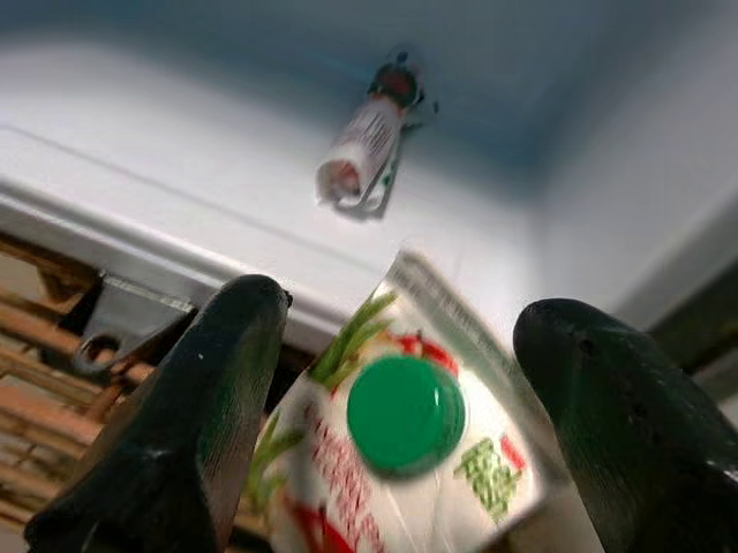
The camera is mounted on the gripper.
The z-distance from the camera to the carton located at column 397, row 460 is 100 millimetres.
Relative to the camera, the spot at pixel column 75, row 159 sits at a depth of 216 millimetres.
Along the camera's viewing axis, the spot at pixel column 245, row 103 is 267 millimetres out.
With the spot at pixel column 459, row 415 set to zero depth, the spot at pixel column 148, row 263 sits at 95 millimetres.
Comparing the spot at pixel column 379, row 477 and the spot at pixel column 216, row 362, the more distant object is the spot at pixel column 379, row 477.
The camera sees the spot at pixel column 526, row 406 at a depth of 100 millimetres.
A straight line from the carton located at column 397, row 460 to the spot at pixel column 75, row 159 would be 205 millimetres long.
